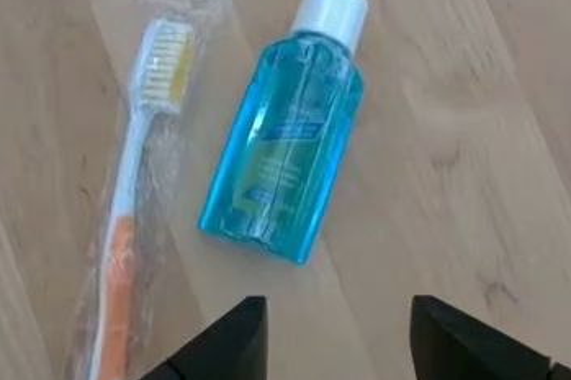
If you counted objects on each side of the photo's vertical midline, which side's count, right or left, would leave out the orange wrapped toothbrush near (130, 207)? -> right
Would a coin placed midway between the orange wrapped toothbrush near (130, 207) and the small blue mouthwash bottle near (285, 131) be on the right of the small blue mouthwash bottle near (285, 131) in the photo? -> no
